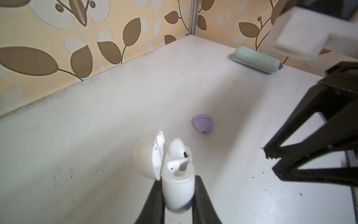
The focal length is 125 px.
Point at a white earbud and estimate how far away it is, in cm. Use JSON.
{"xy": [177, 147], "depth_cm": 9.6}
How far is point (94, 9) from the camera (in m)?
0.39
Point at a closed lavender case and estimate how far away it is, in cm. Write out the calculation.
Pixel: (203, 123)
Edge pixels: (191, 123), (213, 123)
Size in pixels = 213 - 191 = 22 px
Real size: about 5.3 cm
Depth = focal length * real size / size in pixels = 125 * 5.3 / 22 = 30.1 cm
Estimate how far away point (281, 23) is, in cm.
8.1
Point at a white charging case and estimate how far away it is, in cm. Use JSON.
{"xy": [178, 192], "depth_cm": 6.9}
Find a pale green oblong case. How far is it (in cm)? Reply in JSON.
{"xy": [255, 59], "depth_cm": 50.6}
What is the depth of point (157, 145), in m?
0.09
